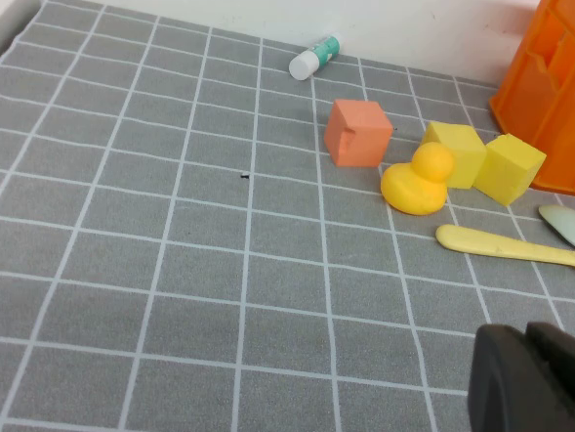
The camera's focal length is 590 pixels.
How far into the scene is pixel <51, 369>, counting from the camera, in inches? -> 10.9 in
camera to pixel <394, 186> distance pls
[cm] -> 41.4 cm
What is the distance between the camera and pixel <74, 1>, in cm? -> 56.4 cm
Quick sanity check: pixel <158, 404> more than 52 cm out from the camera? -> no
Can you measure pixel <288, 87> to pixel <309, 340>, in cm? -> 27.4 cm
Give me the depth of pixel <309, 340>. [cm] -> 31.9 cm
